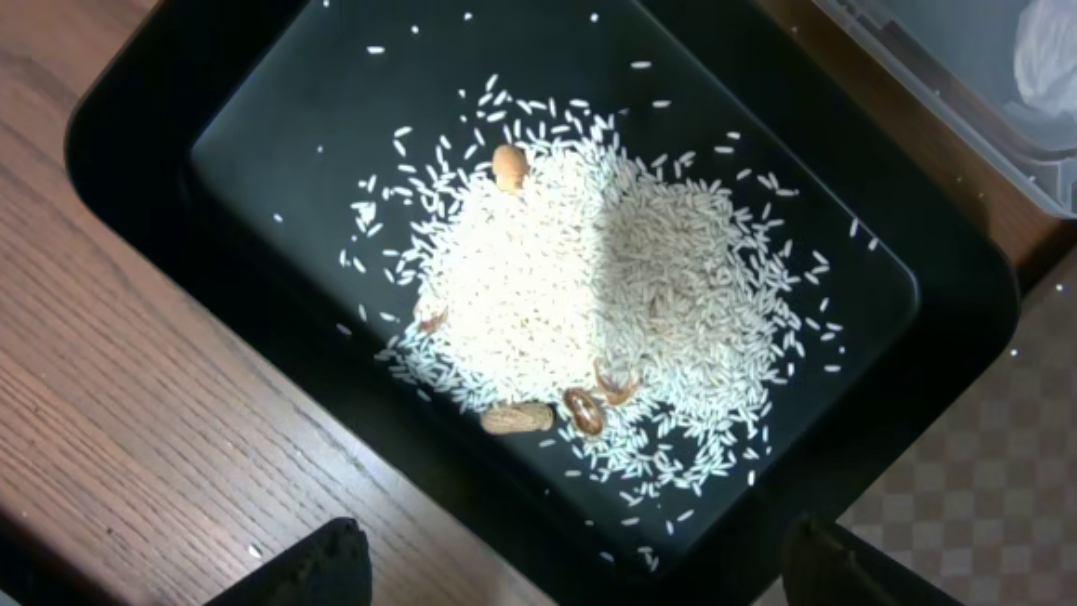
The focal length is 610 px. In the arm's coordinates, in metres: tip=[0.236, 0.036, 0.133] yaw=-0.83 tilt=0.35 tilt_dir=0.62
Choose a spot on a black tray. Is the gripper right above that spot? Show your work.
Black tray: at (242, 84)
Where the gripper would land: (554, 383)
Gap right in the image ≈ -0.115 m
Gap up in the image ≈ 0.111 m
Image right, in the arm's axes = (cos(yaw), sin(yaw)) = (cos(-0.83), sin(-0.83)) = (0.675, -0.738)
Image up, in the arm's axes = (-sin(yaw), cos(yaw)) = (0.738, 0.675)
Move = gap right · image right + gap up · image up = -0.115 · (0.675, -0.738) + 0.111 · (0.738, 0.675) = (0.004, 0.160) m
Target = tip + move = (0.236, 0.036) + (0.004, 0.160) = (0.240, 0.196) m
Length of the move = √(0.004² + 0.160²) = 0.160 m
Lined up (within 0.02 m)? 0.160 ≥ 0.02, so no
